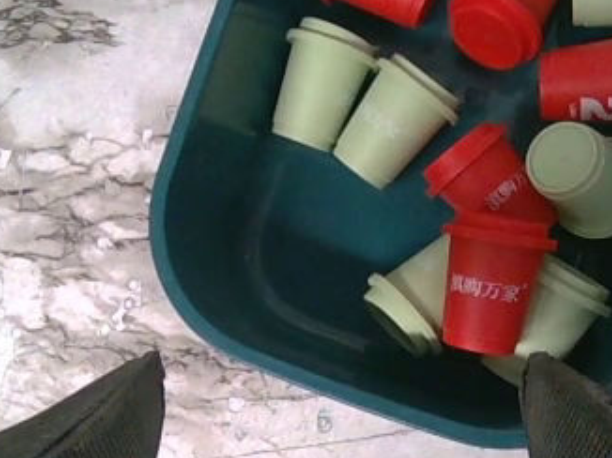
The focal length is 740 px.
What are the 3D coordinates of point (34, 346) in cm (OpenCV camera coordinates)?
(-11.5, 5.0, 31.6)

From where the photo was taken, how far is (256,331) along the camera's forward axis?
0.26 m

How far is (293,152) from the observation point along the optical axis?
0.980 feet

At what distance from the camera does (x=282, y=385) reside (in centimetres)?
28.8

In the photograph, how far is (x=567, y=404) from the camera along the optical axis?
114 mm

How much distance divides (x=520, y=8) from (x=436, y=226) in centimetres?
8.3

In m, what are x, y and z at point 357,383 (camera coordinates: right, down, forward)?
(0.016, 0.049, 0.229)

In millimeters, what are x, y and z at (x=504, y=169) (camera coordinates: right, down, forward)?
(68, -20, 251)

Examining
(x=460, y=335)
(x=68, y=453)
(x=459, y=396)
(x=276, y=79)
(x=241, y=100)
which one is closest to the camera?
(x=68, y=453)

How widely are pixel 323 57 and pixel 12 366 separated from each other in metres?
0.18

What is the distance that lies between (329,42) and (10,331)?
18.1 centimetres

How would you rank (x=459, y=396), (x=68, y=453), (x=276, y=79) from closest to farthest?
1. (x=68, y=453)
2. (x=459, y=396)
3. (x=276, y=79)

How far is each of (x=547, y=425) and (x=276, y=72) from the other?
197 mm

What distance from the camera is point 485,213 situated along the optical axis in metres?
0.25

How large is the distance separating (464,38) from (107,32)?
0.16m

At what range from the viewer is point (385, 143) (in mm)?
268

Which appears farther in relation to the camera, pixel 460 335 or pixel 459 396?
pixel 459 396

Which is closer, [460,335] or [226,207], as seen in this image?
[460,335]

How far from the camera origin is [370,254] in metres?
0.28

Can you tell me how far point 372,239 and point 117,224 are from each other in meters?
0.11

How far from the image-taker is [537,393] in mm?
132

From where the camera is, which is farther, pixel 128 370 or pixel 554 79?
pixel 554 79

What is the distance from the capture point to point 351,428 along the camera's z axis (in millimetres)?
279
